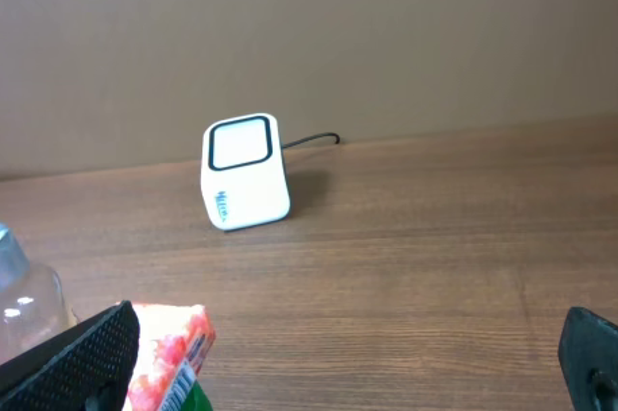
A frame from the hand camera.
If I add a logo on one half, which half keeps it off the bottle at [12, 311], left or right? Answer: Right
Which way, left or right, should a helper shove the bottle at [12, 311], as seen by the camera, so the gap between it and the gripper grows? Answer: Left
